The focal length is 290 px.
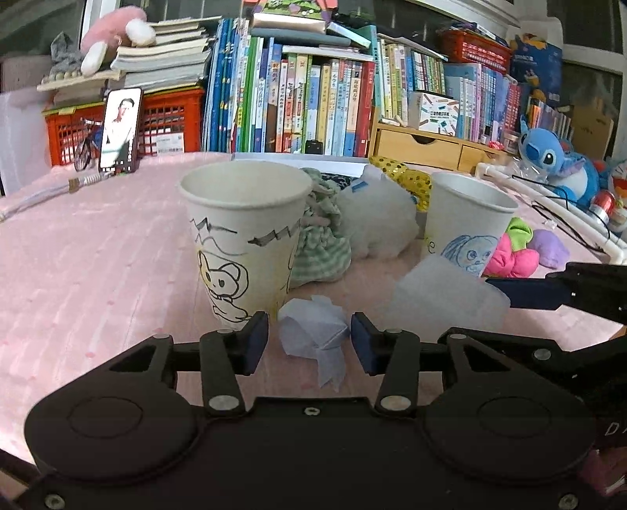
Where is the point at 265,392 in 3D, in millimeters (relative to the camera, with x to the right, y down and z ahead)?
(-24, 76, 139)

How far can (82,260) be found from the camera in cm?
20.9

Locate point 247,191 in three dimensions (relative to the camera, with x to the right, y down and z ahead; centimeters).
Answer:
(-4.1, -3.5, 18.0)

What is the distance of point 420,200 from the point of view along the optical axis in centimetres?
33.6

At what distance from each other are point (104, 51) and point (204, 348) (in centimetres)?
60.9

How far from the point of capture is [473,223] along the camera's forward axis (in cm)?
18.2

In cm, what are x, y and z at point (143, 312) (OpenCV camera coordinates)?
(-11.5, 4.5, 17.4)

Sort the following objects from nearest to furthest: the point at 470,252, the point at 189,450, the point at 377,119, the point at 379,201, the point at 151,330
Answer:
1. the point at 189,450
2. the point at 151,330
3. the point at 470,252
4. the point at 379,201
5. the point at 377,119

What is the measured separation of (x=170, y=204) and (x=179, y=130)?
26.5cm

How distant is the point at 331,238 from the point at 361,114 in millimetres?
499

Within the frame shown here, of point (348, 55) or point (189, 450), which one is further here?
point (348, 55)

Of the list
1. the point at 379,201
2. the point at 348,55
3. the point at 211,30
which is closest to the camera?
the point at 379,201

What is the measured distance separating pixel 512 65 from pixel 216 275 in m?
1.04

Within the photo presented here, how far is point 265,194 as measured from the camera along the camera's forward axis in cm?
17.9

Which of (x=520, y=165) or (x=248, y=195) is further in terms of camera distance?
(x=520, y=165)

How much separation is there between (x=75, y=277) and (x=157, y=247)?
0.09m

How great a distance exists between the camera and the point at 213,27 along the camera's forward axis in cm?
44.3

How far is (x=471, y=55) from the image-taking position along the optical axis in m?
0.59

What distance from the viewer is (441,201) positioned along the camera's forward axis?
0.20m

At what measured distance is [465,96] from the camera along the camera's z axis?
60.8 cm

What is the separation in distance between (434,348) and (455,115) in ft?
2.39

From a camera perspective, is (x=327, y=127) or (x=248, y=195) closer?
(x=248, y=195)

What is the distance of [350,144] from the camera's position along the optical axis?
0.65 m
